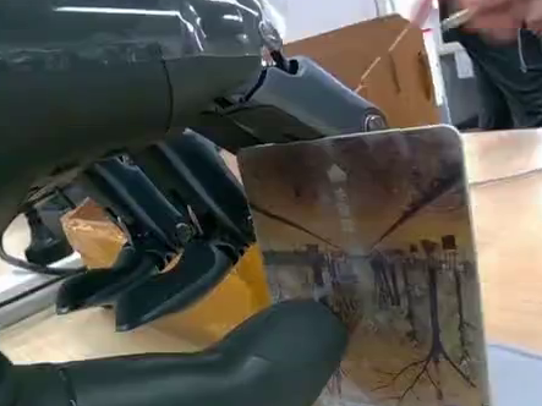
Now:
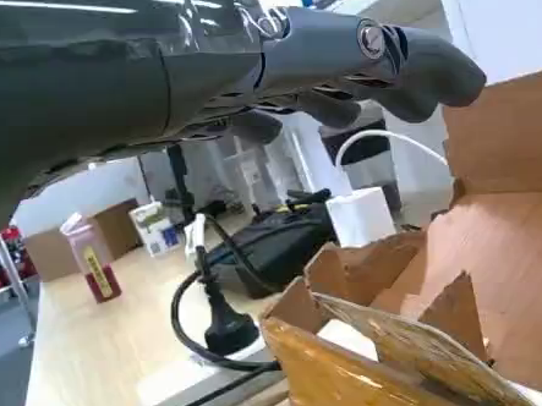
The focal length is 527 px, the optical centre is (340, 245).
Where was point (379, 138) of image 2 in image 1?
hidden
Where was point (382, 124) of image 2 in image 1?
hidden
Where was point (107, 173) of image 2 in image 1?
out of view
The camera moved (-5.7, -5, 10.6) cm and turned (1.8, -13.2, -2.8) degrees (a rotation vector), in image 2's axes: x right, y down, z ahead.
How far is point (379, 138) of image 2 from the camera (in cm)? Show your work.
In image 1: hidden, so can't triangulate
Depth by eye ≈ 61.4 cm
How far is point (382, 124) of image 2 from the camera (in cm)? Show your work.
In image 1: hidden, so can't triangulate
Depth by eye ≈ 61.7 cm
